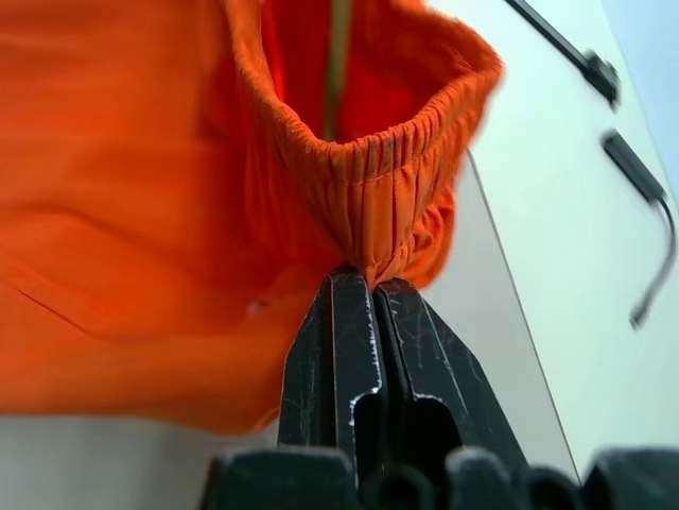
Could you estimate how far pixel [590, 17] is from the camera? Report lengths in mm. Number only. 567
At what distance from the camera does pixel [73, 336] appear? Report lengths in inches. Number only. 6.0
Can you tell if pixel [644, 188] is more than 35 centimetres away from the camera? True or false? True
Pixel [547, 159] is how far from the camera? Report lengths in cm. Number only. 42.2
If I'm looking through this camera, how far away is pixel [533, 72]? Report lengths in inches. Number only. 17.7
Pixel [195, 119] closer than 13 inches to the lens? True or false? True
